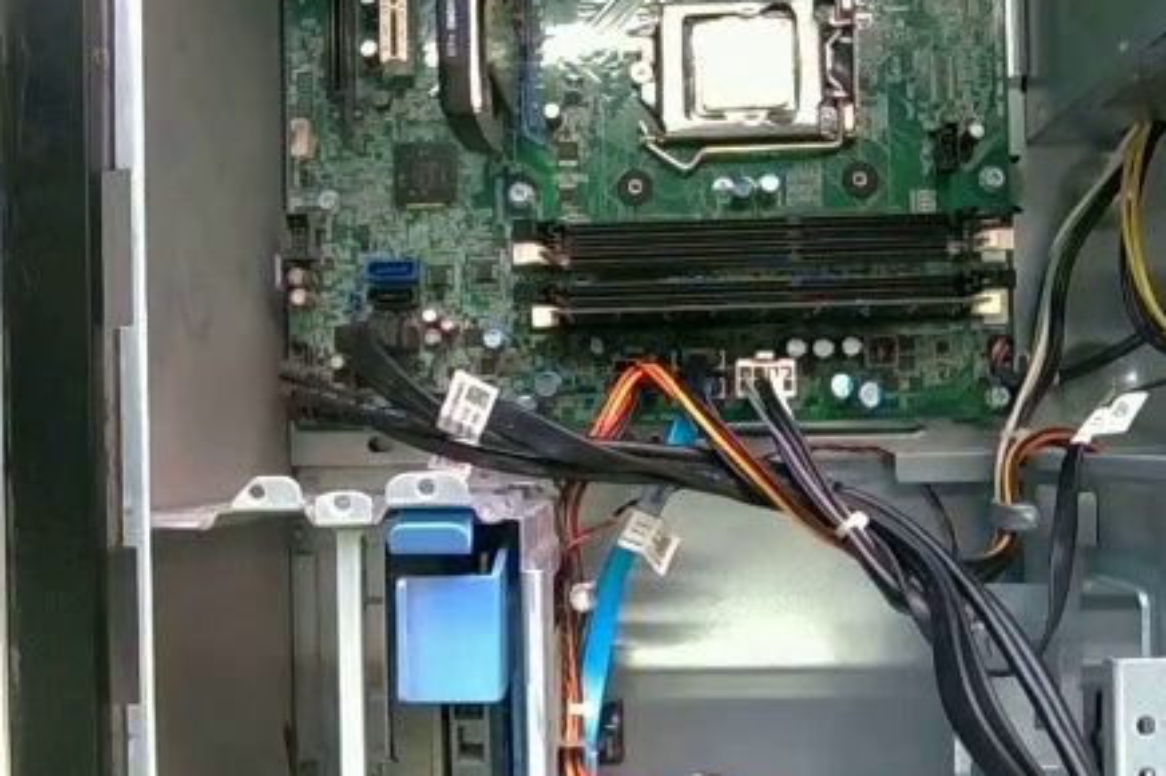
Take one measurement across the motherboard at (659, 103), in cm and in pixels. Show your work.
True span ~ 24.3 cm
Opposite edges: (287, 103), (1004, 103)
Span in pixels = 1004 - 287 = 717 px
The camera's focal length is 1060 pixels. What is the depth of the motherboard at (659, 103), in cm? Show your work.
Distance from the camera = focal length * true span / span in pixels = 1060 * 24.3 / 717 = 35.9 cm
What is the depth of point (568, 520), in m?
0.303
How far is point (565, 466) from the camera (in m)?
0.302
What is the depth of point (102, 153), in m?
0.211
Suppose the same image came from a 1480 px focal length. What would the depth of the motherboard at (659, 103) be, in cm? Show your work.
Distance from the camera = focal length * true span / span in pixels = 1480 * 24.3 / 717 = 50.2 cm
